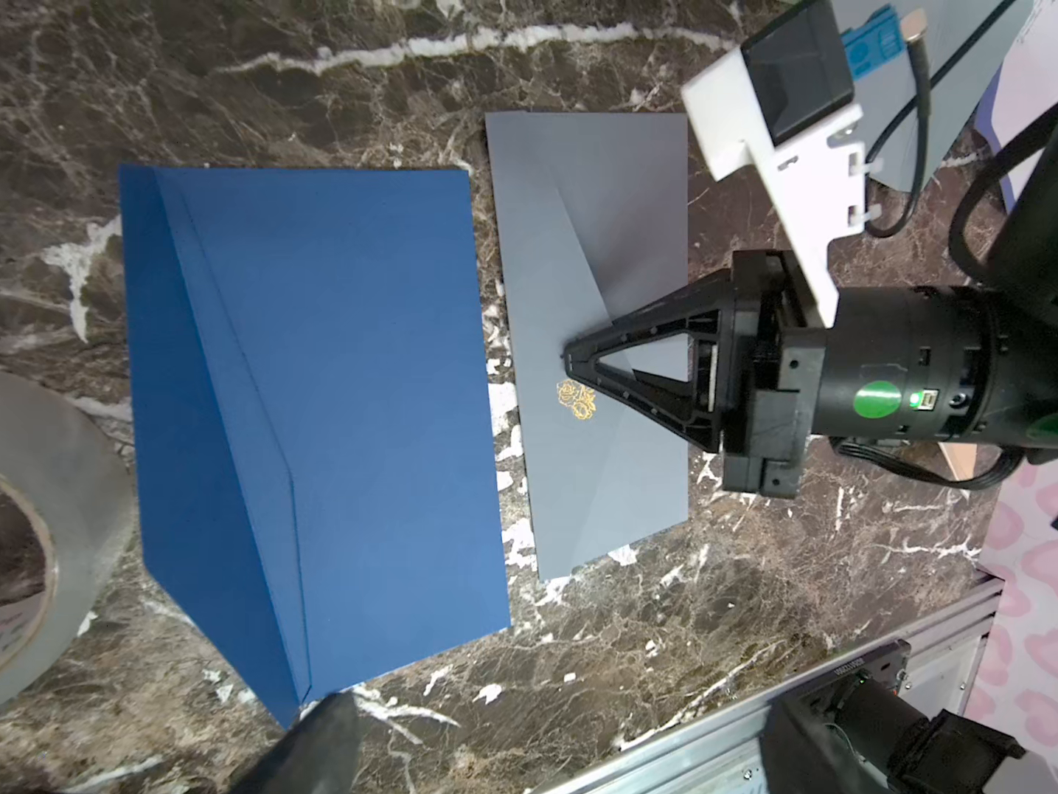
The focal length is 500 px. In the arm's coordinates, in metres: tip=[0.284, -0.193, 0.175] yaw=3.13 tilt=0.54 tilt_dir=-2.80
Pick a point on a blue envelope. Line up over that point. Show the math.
Blue envelope: pixel (318, 471)
Where the gripper would land: (389, 466)
Gap right in the image: about -0.029 m
Gap up in the image: about 0.003 m
Image right, in the arm's axes = (cos(yaw), sin(yaw)) = (cos(3.13), sin(3.13)) = (-1.000, 0.012)
Image up, in the arm's axes = (-sin(yaw), cos(yaw)) = (-0.012, -1.000)
Move = gap right * image right + gap up * image up = -0.029 * (-1.000, 0.012) + 0.003 * (-0.012, -1.000) = (0.029, -0.003) m
New position = tip + move = (0.284, -0.193) + (0.029, -0.003) = (0.313, -0.196) m
Length of the move = sqrt(0.029^2 + (-0.003)^2) = 0.029 m
Lined up to begin with (within 0.02 m)? 0.029 >= 0.02, so no
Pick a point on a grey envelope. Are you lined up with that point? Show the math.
Grey envelope: pixel (587, 173)
Where the gripper would land: (389, 466)
Gap right in the image: about 0.103 m
Gap up in the image: about 0.122 m
Image right, in the arm's axes = (cos(yaw), sin(yaw)) = (cos(3.13), sin(3.13)) = (-1.000, 0.012)
Image up, in the arm's axes = (-sin(yaw), cos(yaw)) = (-0.012, -1.000)
Move = gap right * image right + gap up * image up = 0.103 * (-1.000, 0.012) + 0.122 * (-0.012, -1.000) = (-0.104, -0.121) m
New position = tip + move = (0.284, -0.193) + (-0.104, -0.121) = (0.180, -0.314) m
Length of the move = sqrt((-0.104)^2 + (-0.121)^2) = 0.160 m
Lined up (within 0.02 m)? 0.160 >= 0.02, so no
